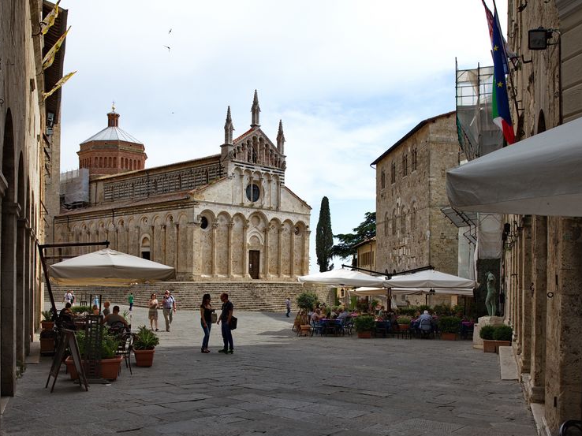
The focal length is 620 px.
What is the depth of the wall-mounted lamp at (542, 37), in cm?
571.1
